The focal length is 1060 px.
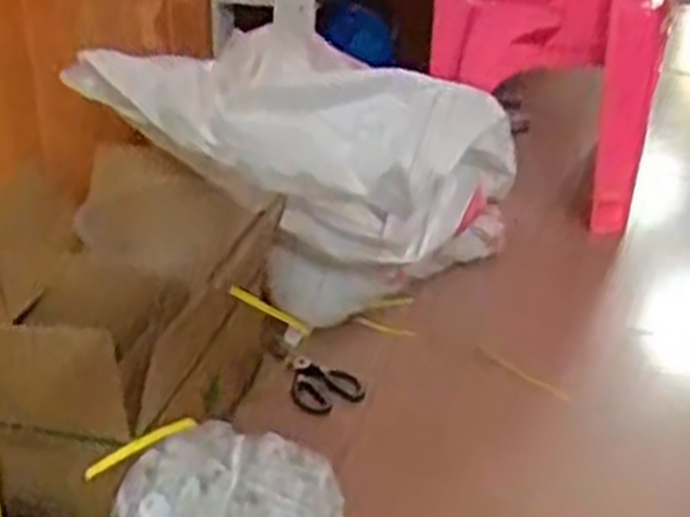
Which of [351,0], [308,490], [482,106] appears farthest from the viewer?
[351,0]

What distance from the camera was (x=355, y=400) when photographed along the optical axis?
143.3cm

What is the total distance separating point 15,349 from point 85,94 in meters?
0.354

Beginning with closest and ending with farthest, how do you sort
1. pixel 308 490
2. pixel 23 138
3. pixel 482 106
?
pixel 308 490 → pixel 23 138 → pixel 482 106

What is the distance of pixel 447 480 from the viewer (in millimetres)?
1505

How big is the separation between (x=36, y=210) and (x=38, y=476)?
29.7 cm

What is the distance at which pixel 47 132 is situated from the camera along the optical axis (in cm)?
122.4

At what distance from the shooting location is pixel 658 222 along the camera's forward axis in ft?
8.501

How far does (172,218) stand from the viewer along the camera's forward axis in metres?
1.358

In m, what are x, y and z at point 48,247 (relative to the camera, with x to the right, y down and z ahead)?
(-0.333, -0.012, 1.170)

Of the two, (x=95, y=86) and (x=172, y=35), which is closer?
(x=95, y=86)

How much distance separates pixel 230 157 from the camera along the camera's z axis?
120.6cm

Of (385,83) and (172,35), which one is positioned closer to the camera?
(385,83)

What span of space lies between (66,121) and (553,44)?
0.807 metres

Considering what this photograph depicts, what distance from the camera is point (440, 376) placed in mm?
1447

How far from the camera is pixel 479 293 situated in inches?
64.37

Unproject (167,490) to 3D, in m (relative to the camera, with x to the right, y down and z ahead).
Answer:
(-0.179, 0.234, 1.050)

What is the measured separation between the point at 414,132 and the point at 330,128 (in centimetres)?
10.8

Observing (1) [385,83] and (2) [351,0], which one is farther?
(2) [351,0]

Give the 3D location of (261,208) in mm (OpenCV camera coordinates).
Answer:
(-104, -61, 1303)

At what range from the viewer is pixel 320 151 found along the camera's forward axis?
1205 mm

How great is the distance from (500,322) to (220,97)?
0.765m

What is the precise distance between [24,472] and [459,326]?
0.773 metres
